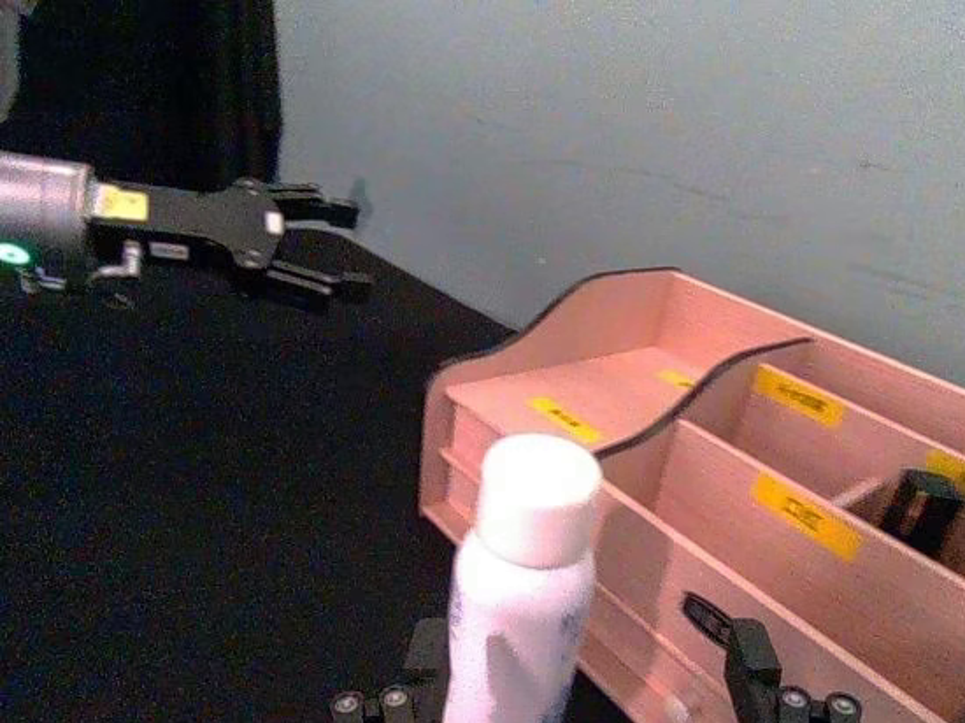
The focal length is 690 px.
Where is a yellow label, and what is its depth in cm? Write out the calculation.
Location: (785, 501)
Edge pixels: (754, 482), (857, 549)
Size in pixels = √((857 − 754)² + (549 − 482)²) = 123 px
Actual size ≈ 5.0 cm
Depth = focal length × actual size / size in pixels = 690 × 5.0 / 123 = 28.0 cm
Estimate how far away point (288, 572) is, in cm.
35.1
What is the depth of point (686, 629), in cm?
27.8
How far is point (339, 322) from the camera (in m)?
0.65
